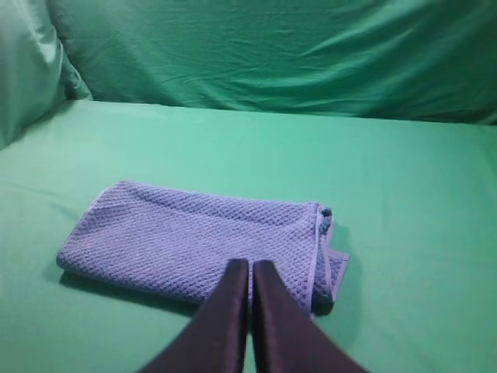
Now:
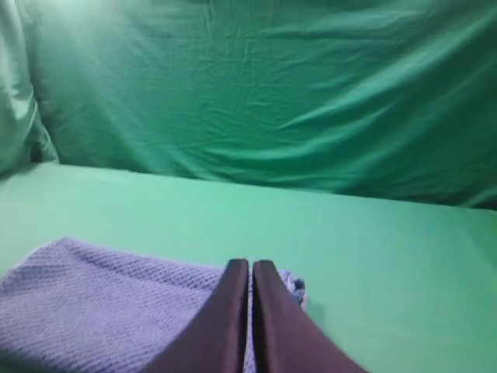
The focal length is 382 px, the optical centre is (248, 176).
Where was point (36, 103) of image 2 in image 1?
[61, 43]
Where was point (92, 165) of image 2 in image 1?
[124, 100]
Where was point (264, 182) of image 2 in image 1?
[289, 108]
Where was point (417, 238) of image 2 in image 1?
[434, 159]
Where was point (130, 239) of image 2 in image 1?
[174, 175]
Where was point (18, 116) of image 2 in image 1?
[48, 59]
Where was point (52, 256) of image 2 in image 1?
[116, 198]
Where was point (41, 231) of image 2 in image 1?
[96, 170]
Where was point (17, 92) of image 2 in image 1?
[42, 35]
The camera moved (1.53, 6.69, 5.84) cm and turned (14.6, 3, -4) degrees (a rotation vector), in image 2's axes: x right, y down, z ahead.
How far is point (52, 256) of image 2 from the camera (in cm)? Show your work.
Match in image 1: (116, 198)
Lens distortion: small
Corrected for the turn = (116, 198) rotated by (-14.6, -3, 4) degrees = (81, 290)
Disparity in y = 290 - 256 = 34 px
Pixels from centre = 290 - 176 = 114 px
Depth = (focal length * move down - pixels from centre * move ahead) / disparity = (382 * 6.69 - 114 * 5.84) / 34 = (2555.58 - 665.76) / 34 = 1889.82 / 34 = 55.6 cm
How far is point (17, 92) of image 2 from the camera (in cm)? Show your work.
Match in image 1: (42, 35)
Lens distortion: small
Corrected for the turn = (42, 35) rotated by (-14.6, -3, 4) degrees = (36, 122)
Disparity in y = 122 - 92 = 30 px
Pixels from centre = 122 - 176 = -54 px
Depth = (focal length * move down - pixels from centre * move ahead) / disparity = (382 * 6.69 - (-54) * 5.84) / 30 = (2555.58 - (-315.36)) / 30 = 2870.94 / 30 = 95.7 cm
